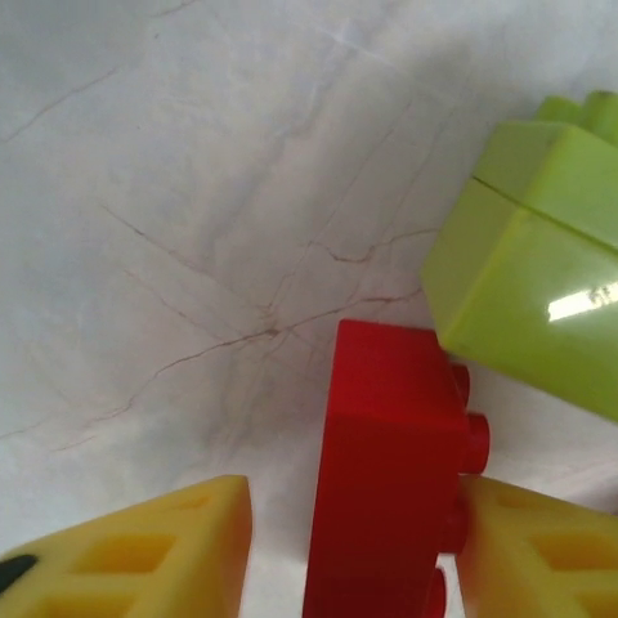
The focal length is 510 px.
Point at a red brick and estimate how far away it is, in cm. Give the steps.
Pixel: (380, 477)
Endpoints: (320, 467), (459, 484)
Apparent size = √((459 - 320)² + (484 - 467)²) = 140 px
Physical size ≈ 1.9 cm
Distance from the camera = focal length × physical size / apparent size = 510 × 1.9 / 140 = 6.9 cm
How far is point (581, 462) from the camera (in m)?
0.10
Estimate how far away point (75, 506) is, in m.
0.12
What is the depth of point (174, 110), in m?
0.08
